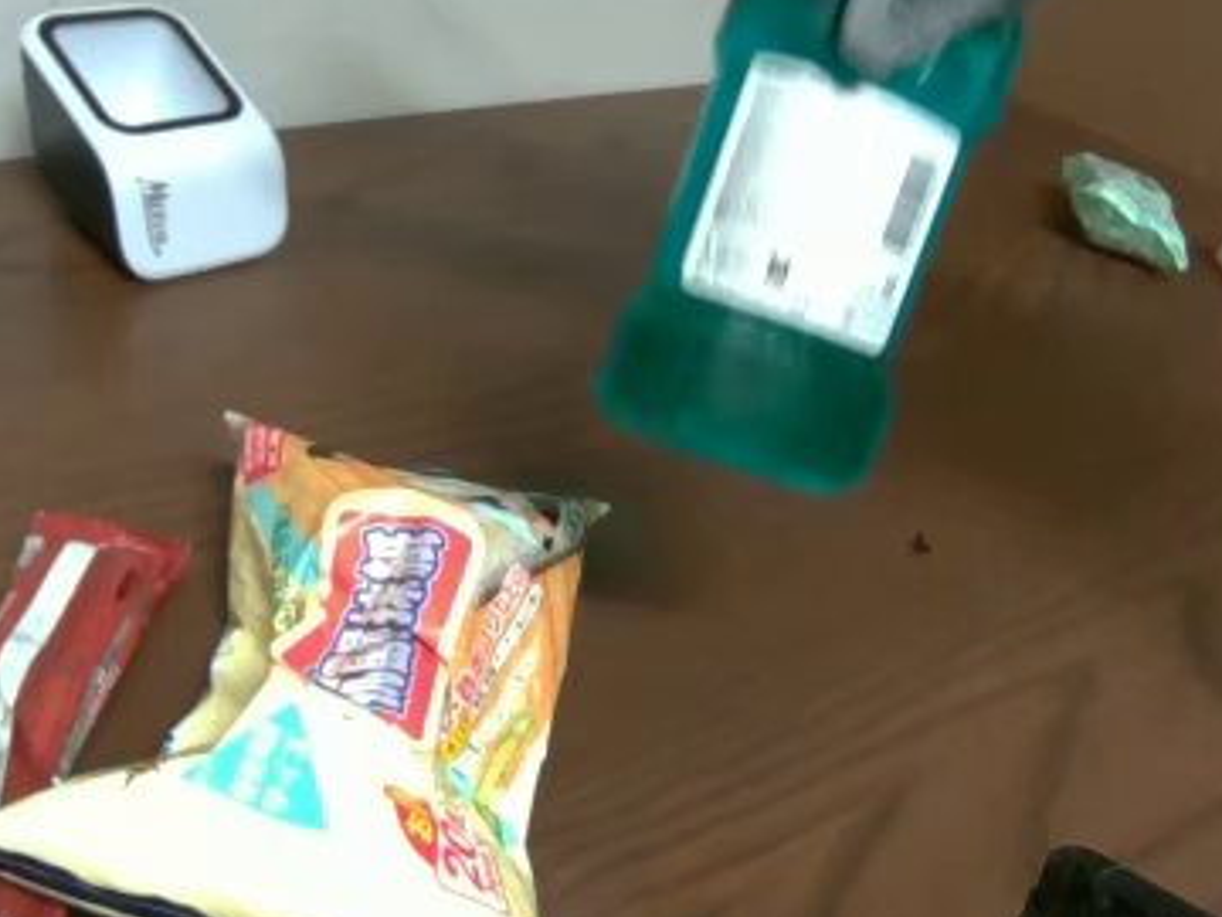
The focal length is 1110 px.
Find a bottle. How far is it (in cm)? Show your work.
Position in the image: (762, 327)
Endpoints: (692, 156), (931, 243)
Size in pixels = sqrt((931 - 692)**2 + (243 - 156)**2) = 254 px
True size ~ 6.3 cm
Distance from the camera = focal length * true size / size in pixels = 1110 * 6.3 / 254 = 27.5 cm
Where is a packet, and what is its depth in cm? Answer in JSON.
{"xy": [310, 843], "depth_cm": 23.1}
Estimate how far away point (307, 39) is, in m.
0.651
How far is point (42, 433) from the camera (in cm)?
41.9
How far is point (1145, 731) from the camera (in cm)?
38.3
